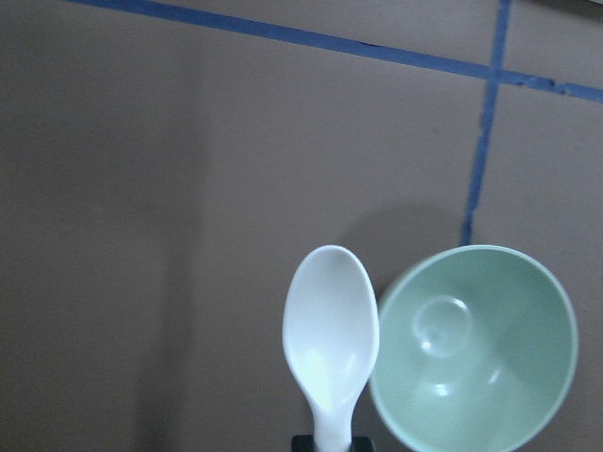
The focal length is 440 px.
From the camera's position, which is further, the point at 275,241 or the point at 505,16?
the point at 505,16

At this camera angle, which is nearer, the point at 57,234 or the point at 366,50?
the point at 57,234

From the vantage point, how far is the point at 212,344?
0.292m

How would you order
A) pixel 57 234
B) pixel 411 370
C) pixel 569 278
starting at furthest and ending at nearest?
pixel 569 278, pixel 411 370, pixel 57 234

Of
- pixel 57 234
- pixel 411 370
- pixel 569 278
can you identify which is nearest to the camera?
pixel 57 234

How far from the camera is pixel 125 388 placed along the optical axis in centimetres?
28.5

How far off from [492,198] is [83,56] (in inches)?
11.51

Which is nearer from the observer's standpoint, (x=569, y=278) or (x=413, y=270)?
(x=413, y=270)

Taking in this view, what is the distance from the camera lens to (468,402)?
0.295 m

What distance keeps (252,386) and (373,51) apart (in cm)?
24.4

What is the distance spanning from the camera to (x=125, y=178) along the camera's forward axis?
279 millimetres

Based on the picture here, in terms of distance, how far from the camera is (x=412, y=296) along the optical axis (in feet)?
0.970

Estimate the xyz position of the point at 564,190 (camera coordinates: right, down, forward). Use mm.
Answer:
(198, -29, 330)

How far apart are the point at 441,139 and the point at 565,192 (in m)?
0.108

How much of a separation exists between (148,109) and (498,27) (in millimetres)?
253

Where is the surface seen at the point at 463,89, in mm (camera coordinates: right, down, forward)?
(115, -99, 314)

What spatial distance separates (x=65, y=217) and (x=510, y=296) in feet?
0.958

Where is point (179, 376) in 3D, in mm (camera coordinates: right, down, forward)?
(-81, 98, 290)

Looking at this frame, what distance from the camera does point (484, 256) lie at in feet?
0.924

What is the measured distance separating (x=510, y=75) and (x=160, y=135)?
0.822 feet

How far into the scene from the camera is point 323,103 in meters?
0.298

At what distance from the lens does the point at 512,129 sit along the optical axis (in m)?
0.321

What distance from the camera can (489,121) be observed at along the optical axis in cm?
31.8
